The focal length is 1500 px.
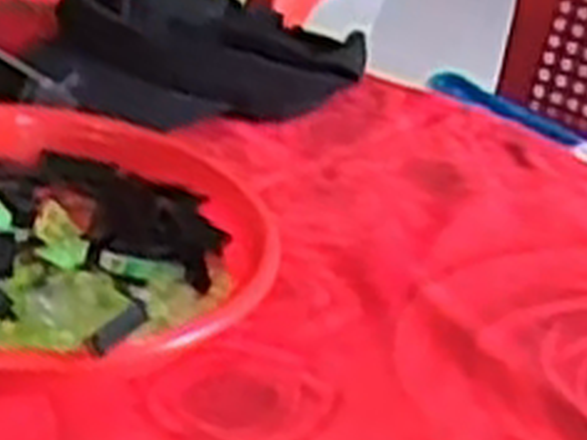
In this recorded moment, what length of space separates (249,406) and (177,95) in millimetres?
282

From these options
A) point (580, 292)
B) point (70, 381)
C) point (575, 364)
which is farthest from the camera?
point (580, 292)

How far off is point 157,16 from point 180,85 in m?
0.056

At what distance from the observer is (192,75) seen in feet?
2.895

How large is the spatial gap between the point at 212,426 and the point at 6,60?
29.6 cm

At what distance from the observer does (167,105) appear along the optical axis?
871mm

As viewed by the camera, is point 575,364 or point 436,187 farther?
point 436,187

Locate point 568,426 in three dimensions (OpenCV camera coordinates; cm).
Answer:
(11.8, 8.9, 66.3)

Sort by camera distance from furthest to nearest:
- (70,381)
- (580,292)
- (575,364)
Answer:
(580,292) > (575,364) > (70,381)

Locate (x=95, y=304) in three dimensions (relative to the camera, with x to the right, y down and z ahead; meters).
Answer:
(-0.085, 0.037, 0.645)

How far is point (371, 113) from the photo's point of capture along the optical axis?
0.924m

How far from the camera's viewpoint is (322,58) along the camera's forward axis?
3.015 ft

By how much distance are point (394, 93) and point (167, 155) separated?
21.5 cm

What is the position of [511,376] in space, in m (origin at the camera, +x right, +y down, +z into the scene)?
(0.097, 0.070, 0.690)

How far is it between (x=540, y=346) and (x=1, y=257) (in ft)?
0.857

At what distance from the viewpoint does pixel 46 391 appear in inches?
23.59

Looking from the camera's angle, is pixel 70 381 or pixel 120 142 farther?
pixel 120 142

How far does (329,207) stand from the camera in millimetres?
815

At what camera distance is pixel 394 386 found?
0.659 meters

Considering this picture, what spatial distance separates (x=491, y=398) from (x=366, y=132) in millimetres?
276

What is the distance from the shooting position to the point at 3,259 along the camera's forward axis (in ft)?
2.083

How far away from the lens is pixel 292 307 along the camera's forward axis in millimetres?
721
